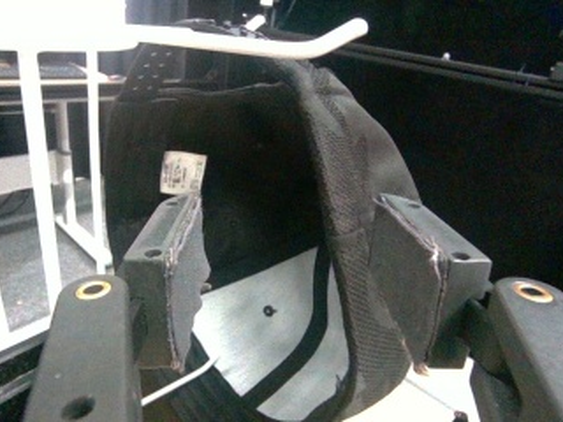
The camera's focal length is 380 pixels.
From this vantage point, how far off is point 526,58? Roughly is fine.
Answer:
96 centimeters or so.
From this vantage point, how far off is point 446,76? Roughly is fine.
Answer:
101 centimeters or so.
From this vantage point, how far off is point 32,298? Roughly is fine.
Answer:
130 centimeters or so.
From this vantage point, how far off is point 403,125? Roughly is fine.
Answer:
115 centimeters or so.
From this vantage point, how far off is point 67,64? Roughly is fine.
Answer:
141 centimeters or so.
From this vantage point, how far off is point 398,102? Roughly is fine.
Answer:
114 centimeters or so.
